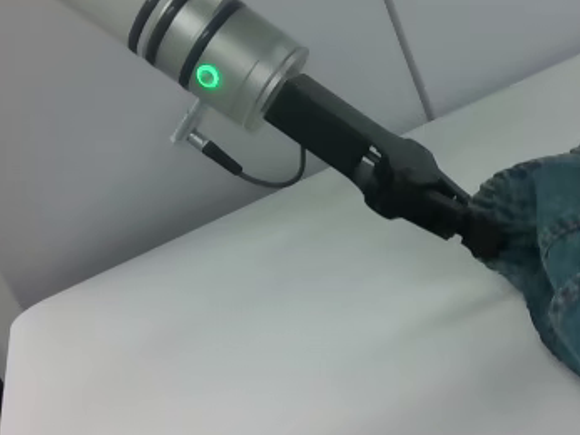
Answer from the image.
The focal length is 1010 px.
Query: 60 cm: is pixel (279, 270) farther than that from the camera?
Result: Yes.
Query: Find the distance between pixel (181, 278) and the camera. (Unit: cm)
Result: 78.4 cm.
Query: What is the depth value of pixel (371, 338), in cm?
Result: 58.2 cm.
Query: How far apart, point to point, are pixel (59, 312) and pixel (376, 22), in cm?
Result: 35.1 cm.
